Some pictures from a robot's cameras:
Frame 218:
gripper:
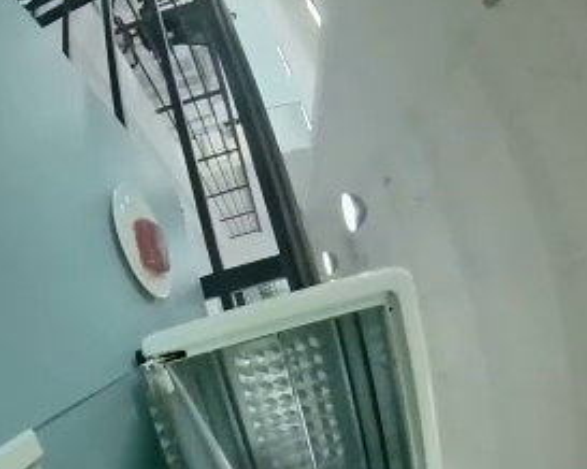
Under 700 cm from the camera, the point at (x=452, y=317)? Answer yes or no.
yes
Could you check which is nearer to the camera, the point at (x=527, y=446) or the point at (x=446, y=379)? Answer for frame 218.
the point at (x=527, y=446)
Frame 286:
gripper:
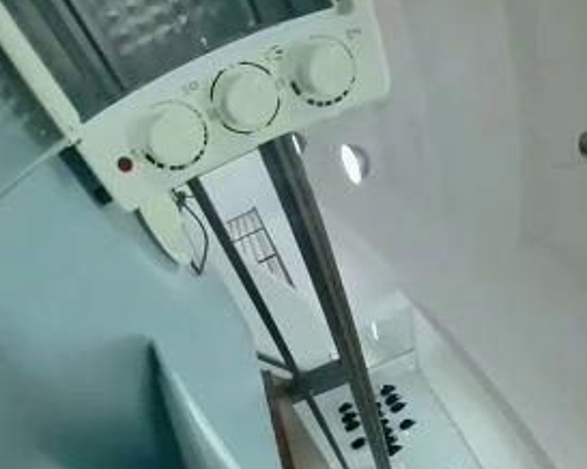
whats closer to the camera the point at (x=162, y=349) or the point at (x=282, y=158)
the point at (x=162, y=349)
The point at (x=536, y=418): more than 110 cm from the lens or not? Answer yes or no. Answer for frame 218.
yes
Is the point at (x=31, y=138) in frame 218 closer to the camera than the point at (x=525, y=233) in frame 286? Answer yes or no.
yes
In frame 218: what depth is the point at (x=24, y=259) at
18 cm
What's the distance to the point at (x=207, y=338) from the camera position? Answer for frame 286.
40 cm
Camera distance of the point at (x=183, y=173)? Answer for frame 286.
27 cm
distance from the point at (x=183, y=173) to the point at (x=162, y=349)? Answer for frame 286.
15 cm
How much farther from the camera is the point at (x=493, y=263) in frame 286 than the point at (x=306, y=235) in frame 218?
248 cm
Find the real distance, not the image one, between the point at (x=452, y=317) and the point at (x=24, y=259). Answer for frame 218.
444 cm
